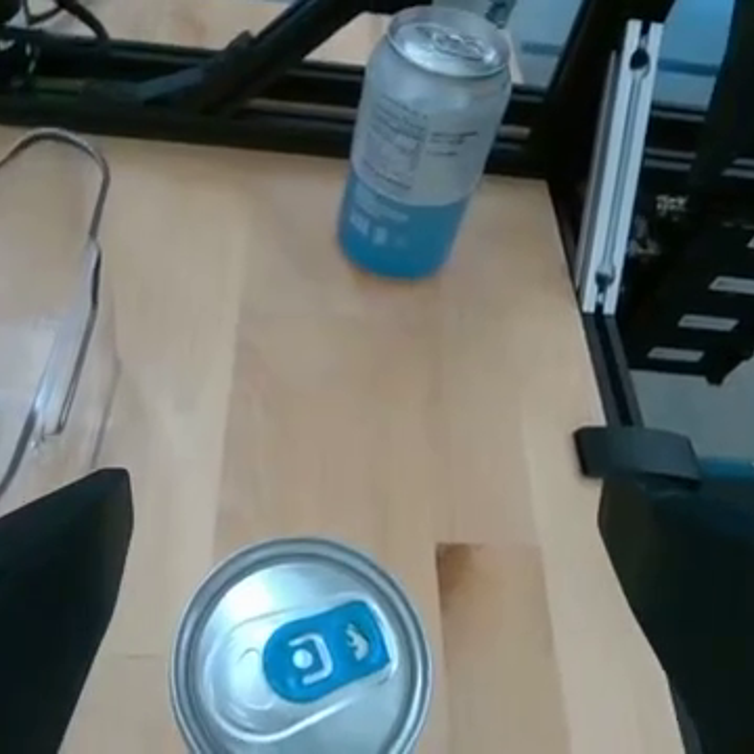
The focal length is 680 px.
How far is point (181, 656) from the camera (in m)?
0.134
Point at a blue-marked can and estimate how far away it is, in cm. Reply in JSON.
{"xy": [438, 70], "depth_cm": 27.9}
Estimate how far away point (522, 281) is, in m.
0.387
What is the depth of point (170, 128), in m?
0.419
